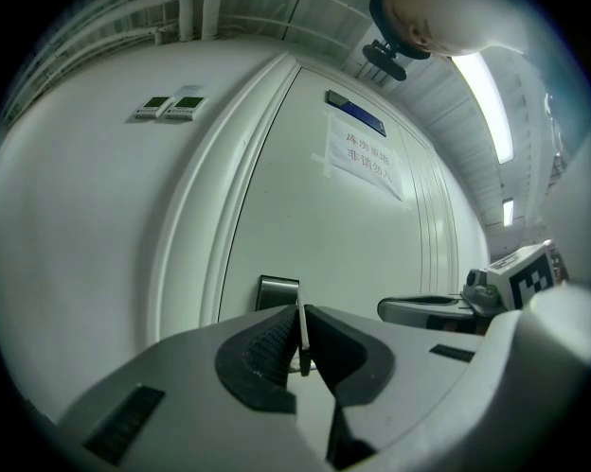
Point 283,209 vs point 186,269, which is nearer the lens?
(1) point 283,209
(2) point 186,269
2
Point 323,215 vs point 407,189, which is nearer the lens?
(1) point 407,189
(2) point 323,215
2
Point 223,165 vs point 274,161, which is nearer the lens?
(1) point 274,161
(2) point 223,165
2
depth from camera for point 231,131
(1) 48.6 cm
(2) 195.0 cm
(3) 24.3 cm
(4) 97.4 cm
3
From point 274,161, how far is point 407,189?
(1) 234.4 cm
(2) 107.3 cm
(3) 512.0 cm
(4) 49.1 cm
4
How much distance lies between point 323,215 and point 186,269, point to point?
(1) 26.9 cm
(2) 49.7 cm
1
